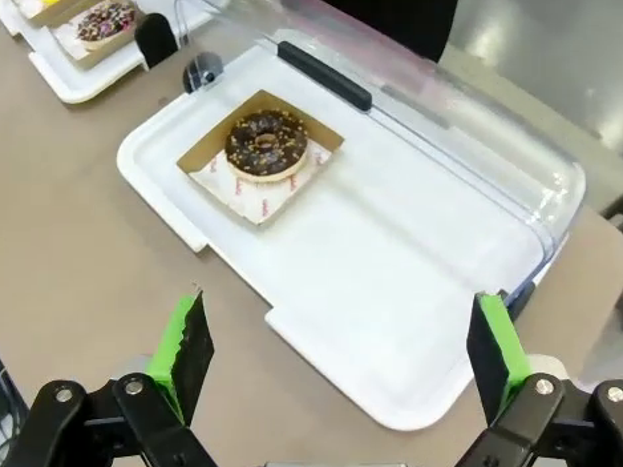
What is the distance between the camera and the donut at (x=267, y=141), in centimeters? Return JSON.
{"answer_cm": 53.5}
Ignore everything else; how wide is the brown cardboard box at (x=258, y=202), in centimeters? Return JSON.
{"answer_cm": 13.9}
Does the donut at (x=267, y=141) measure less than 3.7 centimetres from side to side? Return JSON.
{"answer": false}
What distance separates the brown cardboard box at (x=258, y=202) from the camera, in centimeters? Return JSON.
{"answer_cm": 51.3}
